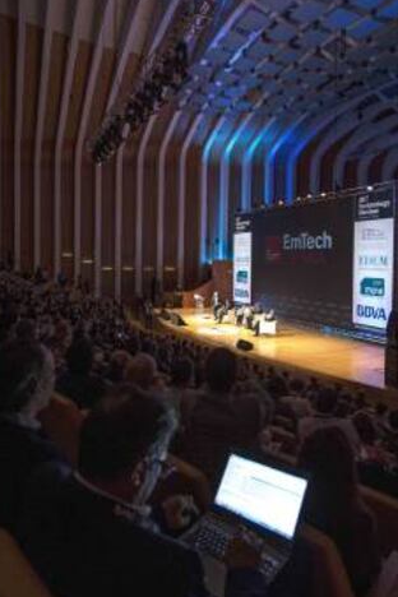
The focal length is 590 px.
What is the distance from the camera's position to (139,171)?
806 inches

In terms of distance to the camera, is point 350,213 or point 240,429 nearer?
point 240,429

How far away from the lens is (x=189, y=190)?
857 inches

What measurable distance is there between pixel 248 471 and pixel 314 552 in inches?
15.0

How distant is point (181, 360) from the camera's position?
4.56 meters

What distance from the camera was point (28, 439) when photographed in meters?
2.16

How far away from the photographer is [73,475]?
1.43 m

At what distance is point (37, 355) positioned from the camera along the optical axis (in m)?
2.43

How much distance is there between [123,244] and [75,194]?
241cm

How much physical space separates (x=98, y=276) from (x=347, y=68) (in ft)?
33.4

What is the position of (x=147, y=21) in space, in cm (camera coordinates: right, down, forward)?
(-141, -759, 1571)

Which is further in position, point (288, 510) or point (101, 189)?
point (101, 189)

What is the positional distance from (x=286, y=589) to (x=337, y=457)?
454 millimetres

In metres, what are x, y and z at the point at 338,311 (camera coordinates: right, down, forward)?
(3.09, 0.29, 13.11)

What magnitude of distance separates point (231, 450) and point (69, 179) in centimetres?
1826

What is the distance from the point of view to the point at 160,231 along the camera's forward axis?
21.0 metres

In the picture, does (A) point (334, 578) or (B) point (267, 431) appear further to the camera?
(B) point (267, 431)

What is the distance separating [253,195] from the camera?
75.2ft

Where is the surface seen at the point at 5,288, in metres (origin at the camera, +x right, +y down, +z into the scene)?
(-4.01, -0.20, 12.18)

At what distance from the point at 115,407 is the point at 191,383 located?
357 cm

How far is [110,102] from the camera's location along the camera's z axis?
1730 centimetres

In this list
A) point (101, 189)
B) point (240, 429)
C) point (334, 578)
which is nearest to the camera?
point (334, 578)

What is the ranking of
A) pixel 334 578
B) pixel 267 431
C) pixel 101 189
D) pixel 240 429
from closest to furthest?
1. pixel 334 578
2. pixel 240 429
3. pixel 267 431
4. pixel 101 189
